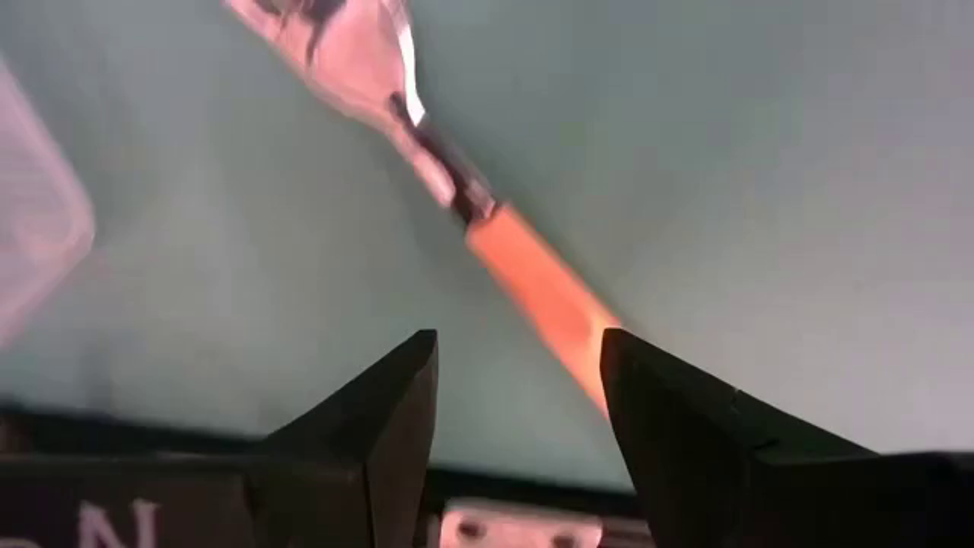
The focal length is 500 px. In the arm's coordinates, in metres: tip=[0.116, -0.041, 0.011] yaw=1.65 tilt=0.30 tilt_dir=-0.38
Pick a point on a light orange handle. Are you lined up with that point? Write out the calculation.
Light orange handle: at (542, 297)
Going straight down, the gripper lands at: (537, 299)
Gap right in the image ≈ 0.001 m
Gap up in the image ≈ 0.001 m
Image right, in the arm's axes = (cos(yaw), sin(yaw)) = (cos(1.65), sin(1.65)) = (-0.079, 0.997)
Image up, in the arm's axes = (-sin(yaw), cos(yaw)) = (-0.997, -0.079)
Move = gap right · image right + gap up · image up = 0.001 · (-0.079, 0.997) + 0.001 · (-0.997, -0.079) = (-0.001, 0.001) m
Goal = tip + move = (0.116, -0.041) + (-0.001, 0.001) = (0.115, -0.040) m
Distance to move = √((-0.001)² + 0.001²) = 0.001 m
Lined up (within 0.02 m)? 0.001 < 0.02, so yes
